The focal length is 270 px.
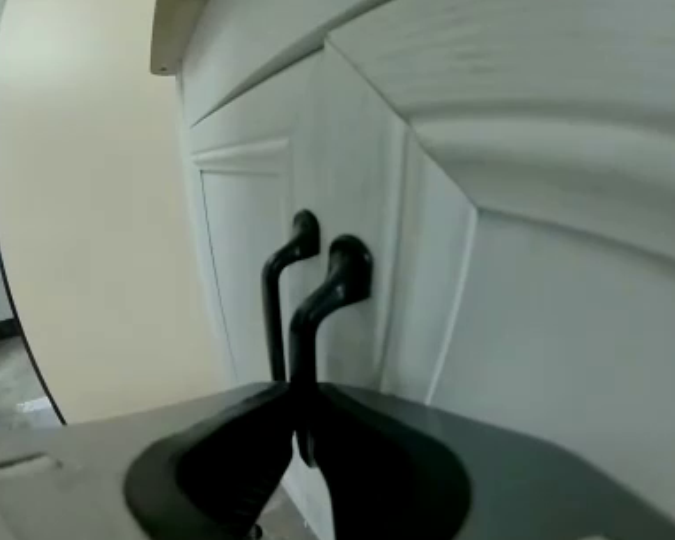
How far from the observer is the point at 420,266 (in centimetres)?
7.8

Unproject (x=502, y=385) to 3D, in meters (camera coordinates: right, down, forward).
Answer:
(0.038, 0.026, 0.055)

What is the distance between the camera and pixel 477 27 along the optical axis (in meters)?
0.035

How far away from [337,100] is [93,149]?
0.514 m

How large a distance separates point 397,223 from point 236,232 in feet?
0.495

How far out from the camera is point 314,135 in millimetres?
97

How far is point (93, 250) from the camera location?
0.375m

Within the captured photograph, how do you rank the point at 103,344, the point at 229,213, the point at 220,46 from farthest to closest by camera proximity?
the point at 103,344 → the point at 229,213 → the point at 220,46

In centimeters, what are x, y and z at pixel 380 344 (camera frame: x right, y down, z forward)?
(1.6, 2.8, 9.9)

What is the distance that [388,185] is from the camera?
0.204 feet

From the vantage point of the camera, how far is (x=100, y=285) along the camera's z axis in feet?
1.303

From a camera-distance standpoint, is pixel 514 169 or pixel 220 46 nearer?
pixel 514 169

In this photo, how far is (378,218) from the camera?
8.4 centimetres

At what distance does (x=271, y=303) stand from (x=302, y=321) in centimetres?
2.6

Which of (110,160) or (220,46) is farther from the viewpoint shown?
(110,160)

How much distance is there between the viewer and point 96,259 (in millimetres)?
382

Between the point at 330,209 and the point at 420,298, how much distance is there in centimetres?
4.6

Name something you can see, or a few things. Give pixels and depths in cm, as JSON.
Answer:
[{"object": "white cabinet", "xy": [248, 181], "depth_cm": 14.9}]
